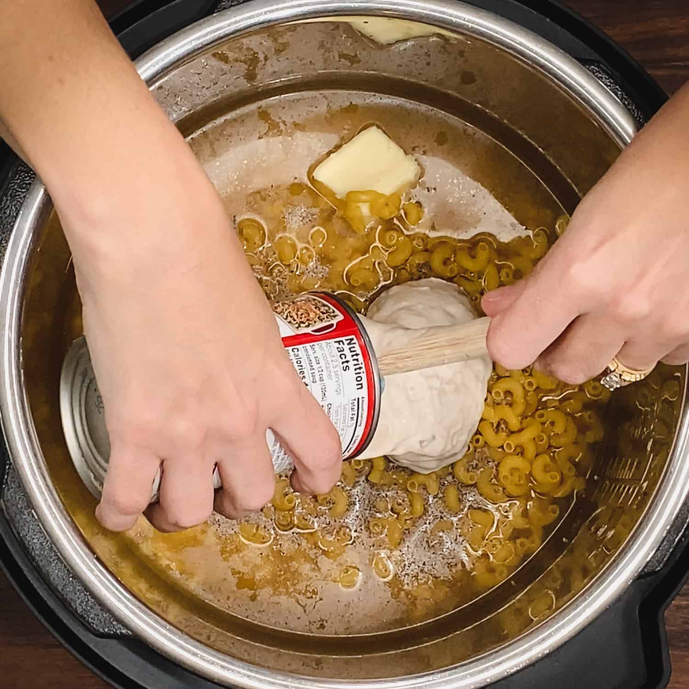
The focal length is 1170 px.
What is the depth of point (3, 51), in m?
0.293
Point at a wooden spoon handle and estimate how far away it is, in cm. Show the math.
Location: (437, 348)
Edge pixels: (378, 366), (487, 331)
Apparent span = sqrt((487 - 378)^2 + (366 - 331)^2) = 114 px
Actual span ≈ 3.7 cm
Distance from the camera = focal length * actual span / apparent span = 1170 * 3.7 / 114 = 38.0 cm
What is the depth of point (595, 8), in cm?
44.4
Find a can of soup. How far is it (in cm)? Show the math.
Location: (311, 355)
Edge pixels: (63, 427), (374, 358)
Apparent span = sqrt((374 - 63)^2 + (427 - 358)^2) = 319 px
Actual span ≈ 10.4 cm
Distance from the camera = focal length * actual span / apparent span = 1170 * 10.4 / 319 = 38.1 cm
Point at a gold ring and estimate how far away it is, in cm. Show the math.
Location: (622, 375)
Edge pixels: (601, 379), (654, 367)
Apparent span = sqrt((654 - 601)^2 + (379 - 367)^2) = 54 px
Actual span ≈ 1.7 cm
Distance from the camera = focal length * actual span / apparent span = 1170 * 1.7 / 54 = 36.8 cm
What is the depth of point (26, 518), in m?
0.383
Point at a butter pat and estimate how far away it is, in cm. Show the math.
Location: (369, 165)
Edge pixels: (313, 171), (417, 162)
Apparent span = sqrt((417 - 313)^2 + (171 - 162)^2) = 104 px
Actual span ≈ 3.9 cm
Distance from the camera = focal length * actual span / apparent span = 1170 * 3.9 / 104 = 43.9 cm
